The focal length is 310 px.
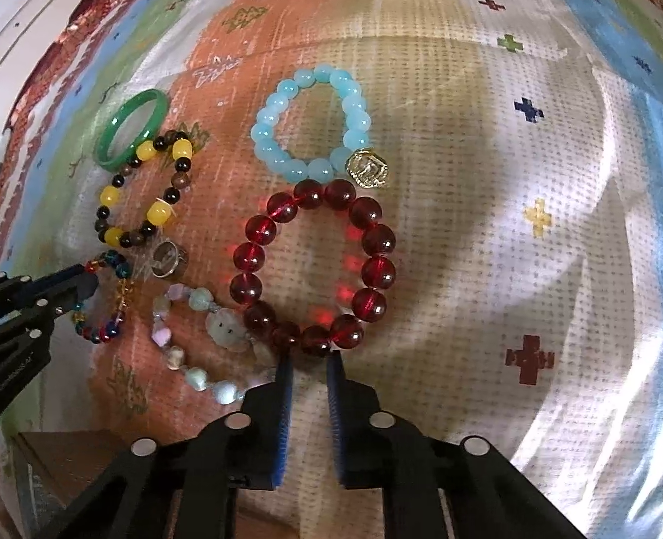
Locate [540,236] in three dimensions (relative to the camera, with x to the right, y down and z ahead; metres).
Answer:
(0.085, -0.015, 0.103)

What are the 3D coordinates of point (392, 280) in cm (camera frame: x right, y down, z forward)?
(2.3, 0.4, 11.4)

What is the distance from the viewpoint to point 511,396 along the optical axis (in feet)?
0.298

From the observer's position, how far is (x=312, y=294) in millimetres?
122

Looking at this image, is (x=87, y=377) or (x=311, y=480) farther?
(x=87, y=377)

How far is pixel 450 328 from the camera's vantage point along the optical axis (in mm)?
106

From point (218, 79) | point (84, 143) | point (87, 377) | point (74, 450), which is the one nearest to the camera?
point (74, 450)

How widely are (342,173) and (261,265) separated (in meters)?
0.053

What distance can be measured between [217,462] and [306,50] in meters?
0.204

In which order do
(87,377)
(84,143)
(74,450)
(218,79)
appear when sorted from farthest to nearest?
(84,143) → (218,79) → (87,377) → (74,450)

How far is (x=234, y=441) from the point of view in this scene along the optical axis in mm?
67

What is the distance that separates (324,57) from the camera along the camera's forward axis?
0.485 ft

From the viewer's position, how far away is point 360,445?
0.069 meters

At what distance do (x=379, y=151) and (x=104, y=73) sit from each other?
1.170ft

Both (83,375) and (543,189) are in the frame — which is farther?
(83,375)

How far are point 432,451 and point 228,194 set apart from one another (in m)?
0.136

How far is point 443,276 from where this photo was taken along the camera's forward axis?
0.363 feet

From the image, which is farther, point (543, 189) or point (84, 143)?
point (84, 143)

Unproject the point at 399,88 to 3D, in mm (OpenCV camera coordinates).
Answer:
(35, -91, 132)

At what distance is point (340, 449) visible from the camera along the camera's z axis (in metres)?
0.069

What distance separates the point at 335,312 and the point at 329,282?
0.012m

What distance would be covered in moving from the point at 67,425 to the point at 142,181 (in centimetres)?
18.5

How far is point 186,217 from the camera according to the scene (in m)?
0.145
